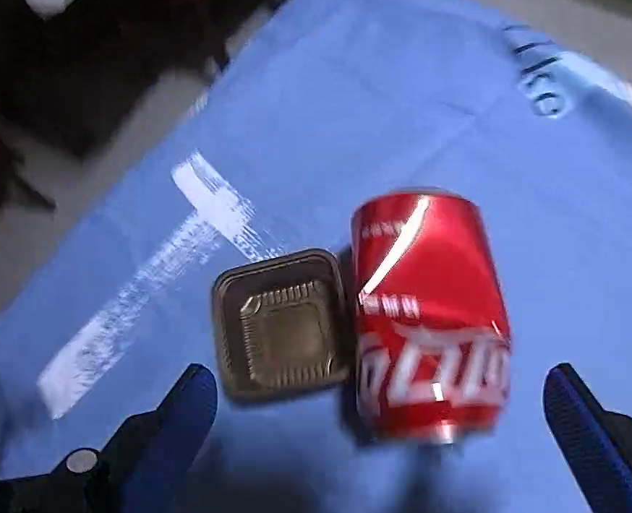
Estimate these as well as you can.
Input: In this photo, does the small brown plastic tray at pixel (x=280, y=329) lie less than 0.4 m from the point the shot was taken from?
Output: yes
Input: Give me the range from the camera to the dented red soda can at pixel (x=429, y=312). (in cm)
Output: 16 cm
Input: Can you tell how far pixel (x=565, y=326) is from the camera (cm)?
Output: 20 cm
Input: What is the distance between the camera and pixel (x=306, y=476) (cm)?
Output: 21 cm
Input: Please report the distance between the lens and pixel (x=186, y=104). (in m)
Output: 1.42 m
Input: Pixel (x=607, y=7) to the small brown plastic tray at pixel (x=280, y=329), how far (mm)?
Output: 1698 mm
